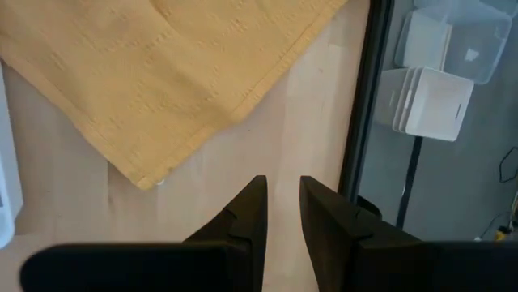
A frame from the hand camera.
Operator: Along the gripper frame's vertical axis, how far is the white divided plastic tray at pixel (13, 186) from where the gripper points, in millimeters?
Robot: 51 down
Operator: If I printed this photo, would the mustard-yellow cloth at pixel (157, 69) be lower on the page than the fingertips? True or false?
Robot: False
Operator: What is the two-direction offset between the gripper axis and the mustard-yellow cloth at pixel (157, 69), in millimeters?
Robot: 105 left; 35 up
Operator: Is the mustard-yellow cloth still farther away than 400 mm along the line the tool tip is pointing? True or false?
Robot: False
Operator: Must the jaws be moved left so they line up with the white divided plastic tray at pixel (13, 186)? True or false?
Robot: True
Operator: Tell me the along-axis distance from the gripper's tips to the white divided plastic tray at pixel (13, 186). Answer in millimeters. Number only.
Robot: 91
